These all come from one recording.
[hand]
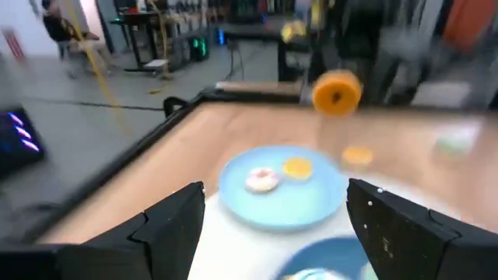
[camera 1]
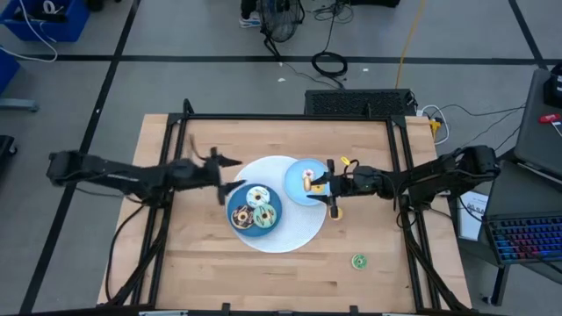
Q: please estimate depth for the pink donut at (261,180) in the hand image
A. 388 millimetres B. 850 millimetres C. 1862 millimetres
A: A.
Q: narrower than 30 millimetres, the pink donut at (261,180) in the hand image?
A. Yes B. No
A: B.
